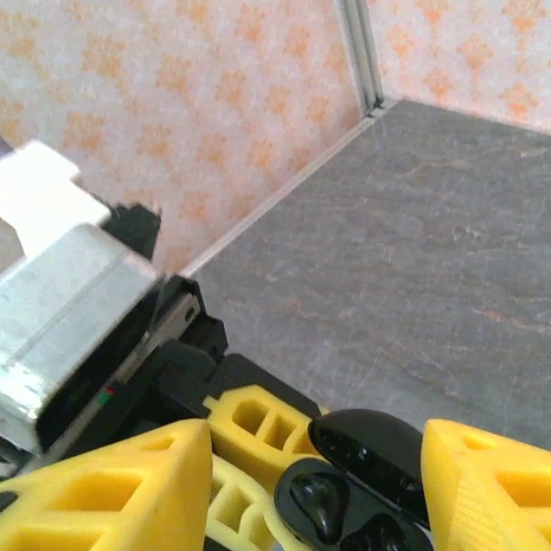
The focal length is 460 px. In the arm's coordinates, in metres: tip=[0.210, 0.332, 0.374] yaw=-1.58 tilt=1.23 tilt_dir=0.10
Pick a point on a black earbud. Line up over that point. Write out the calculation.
Black earbud: at (320, 495)
Spot straight below the gripper: (369, 513)
Offset right in the image ≈ -0.012 m
Offset up in the image ≈ 0.004 m
Image right, in the arm's axes = (cos(yaw), sin(yaw)) = (cos(-1.58), sin(-1.58)) = (-0.009, -1.000)
Image up, in the arm's axes = (-sin(yaw), cos(yaw)) = (1.000, -0.009)
Move = offset right * image right + offset up * image up = -0.012 * (-0.009, -1.000) + 0.004 * (1.000, -0.009) = (0.004, 0.012) m
Target = tip + move = (0.210, 0.332) + (0.004, 0.012) = (0.214, 0.344) m
Length of the move = sqrt(0.004^2 + 0.012^2) = 0.013 m
Lined up before the move (within 0.02 m)? 0.013 < 0.02, so yes
